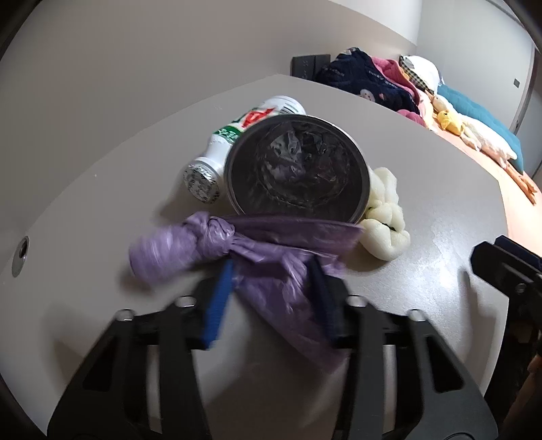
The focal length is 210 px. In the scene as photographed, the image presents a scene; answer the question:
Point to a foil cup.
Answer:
(298, 166)

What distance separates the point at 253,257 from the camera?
10.9 cm

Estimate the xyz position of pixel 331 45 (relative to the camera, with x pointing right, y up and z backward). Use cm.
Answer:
(17.5, 49.6, -44.2)

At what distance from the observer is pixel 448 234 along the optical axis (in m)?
0.137

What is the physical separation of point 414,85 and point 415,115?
1380 millimetres

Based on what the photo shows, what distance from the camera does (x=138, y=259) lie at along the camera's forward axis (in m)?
0.100

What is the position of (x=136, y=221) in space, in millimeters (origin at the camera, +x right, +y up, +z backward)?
(-114, -5, -149)

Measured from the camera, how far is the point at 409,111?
37.1 cm

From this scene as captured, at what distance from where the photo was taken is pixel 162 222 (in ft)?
0.487

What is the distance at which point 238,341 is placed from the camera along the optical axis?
0.099m

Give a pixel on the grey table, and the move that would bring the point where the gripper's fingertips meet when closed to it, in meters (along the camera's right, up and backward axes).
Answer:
(423, 210), offset (0.139, 0.039, -0.023)

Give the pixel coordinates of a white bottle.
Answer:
[234,134]

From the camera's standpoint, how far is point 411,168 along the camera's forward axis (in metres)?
0.189

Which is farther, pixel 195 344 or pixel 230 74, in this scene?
pixel 230 74

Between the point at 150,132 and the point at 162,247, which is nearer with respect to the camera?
the point at 162,247

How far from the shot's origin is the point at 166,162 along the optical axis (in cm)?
19.7

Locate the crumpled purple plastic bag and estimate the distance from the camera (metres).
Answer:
(271,250), 0.111 metres

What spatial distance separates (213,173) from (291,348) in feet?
0.371

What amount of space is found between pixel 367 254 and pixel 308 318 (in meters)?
0.067

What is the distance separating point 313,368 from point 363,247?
0.283 ft

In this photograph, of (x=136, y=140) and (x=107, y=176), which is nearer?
(x=107, y=176)
